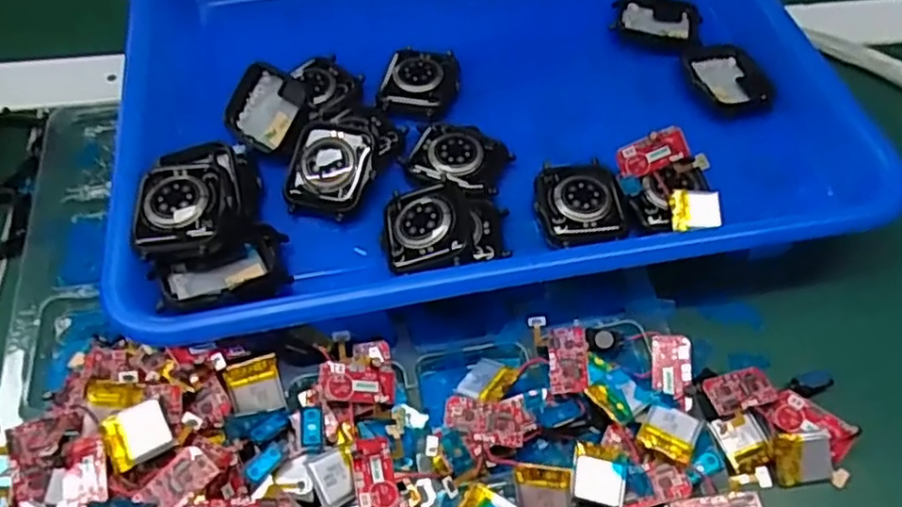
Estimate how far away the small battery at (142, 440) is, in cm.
23.0
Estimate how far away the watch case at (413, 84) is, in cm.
34.2
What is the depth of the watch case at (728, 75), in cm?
34.6
